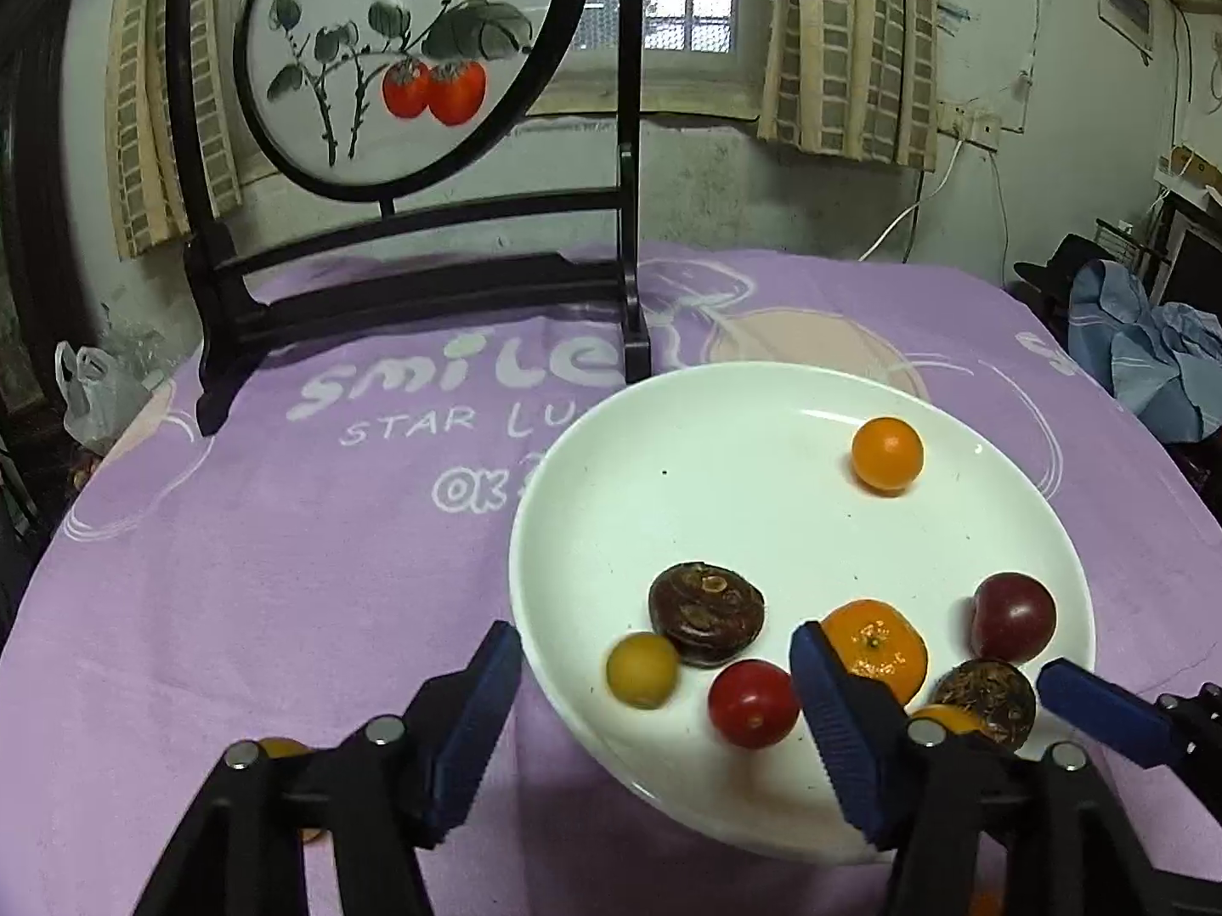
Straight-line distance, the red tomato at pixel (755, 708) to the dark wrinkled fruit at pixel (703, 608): 42 mm.
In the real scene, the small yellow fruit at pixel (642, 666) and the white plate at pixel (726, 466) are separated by 130 mm, point to point.
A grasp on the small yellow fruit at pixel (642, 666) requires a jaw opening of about 24 mm.
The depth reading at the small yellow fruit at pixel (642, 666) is 162 mm.
